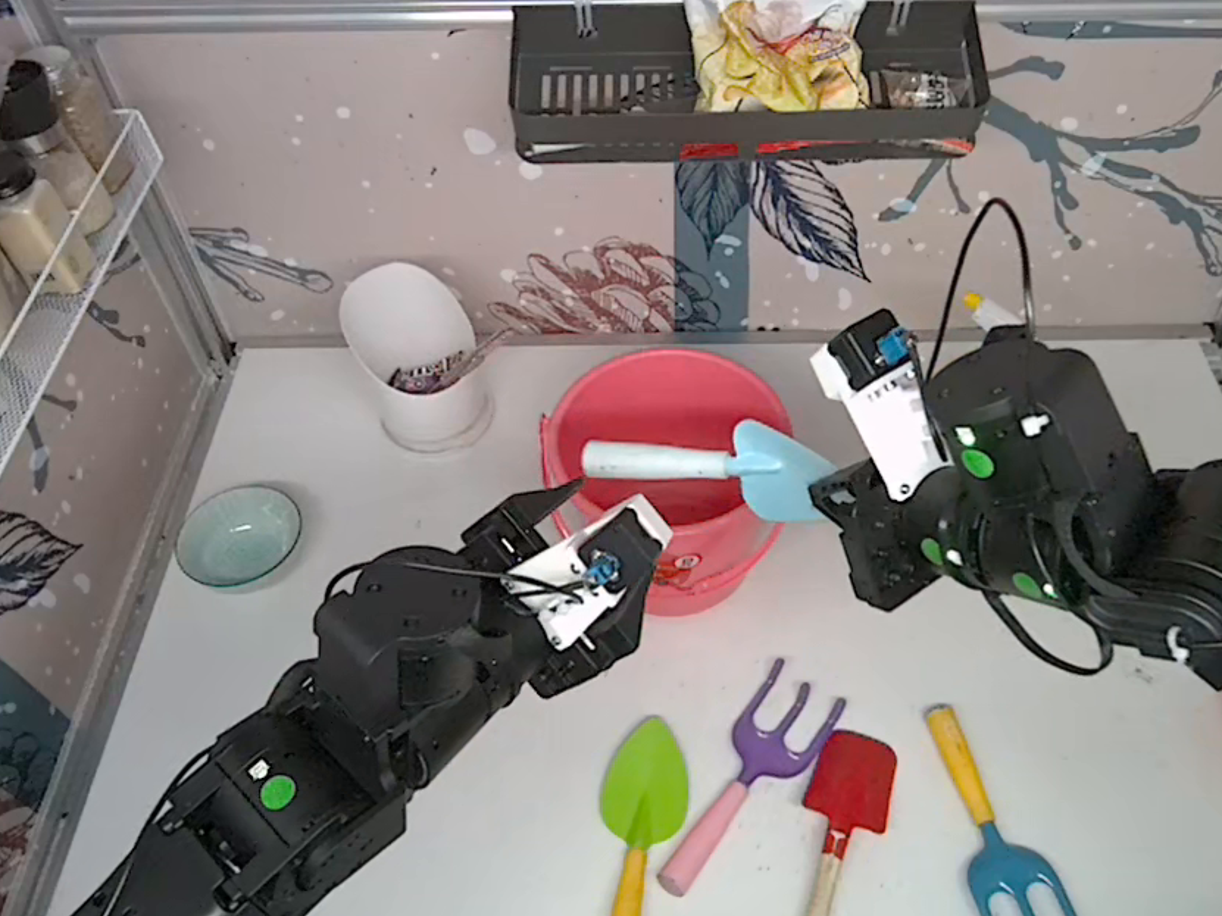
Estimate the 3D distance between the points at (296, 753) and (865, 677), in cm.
58.3
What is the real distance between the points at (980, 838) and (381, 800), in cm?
55.4
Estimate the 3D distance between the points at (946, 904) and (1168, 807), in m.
0.21
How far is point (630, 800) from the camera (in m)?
0.89
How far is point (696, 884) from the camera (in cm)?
84.4
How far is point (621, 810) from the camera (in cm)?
88.9
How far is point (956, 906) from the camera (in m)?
0.85
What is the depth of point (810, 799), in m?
0.87
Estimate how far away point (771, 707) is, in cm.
94.7
